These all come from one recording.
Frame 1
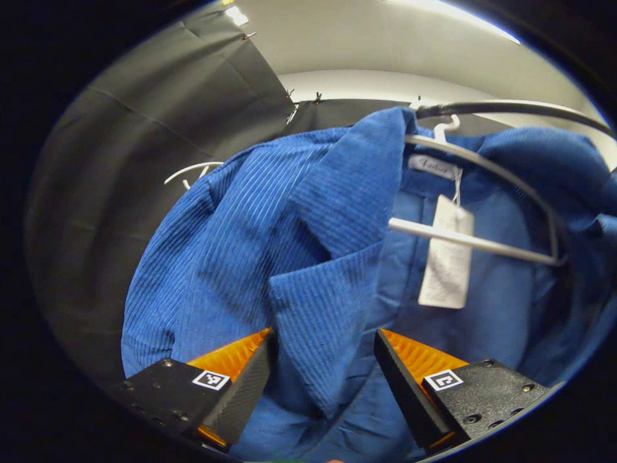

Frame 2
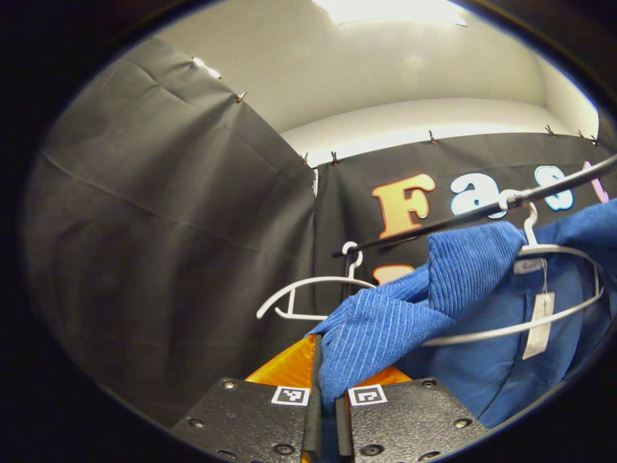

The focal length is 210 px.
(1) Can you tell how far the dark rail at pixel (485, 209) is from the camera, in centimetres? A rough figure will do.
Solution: Looks like 17 centimetres.
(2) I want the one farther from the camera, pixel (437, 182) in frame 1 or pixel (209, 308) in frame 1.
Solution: Pixel (437, 182) in frame 1 is the farther one.
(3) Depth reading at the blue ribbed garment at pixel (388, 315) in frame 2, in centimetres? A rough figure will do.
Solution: About 11 centimetres.
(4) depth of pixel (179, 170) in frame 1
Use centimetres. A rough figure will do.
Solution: Its depth is about 55 centimetres.
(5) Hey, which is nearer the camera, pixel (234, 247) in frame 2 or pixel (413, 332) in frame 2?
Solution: I'd say pixel (413, 332) in frame 2.
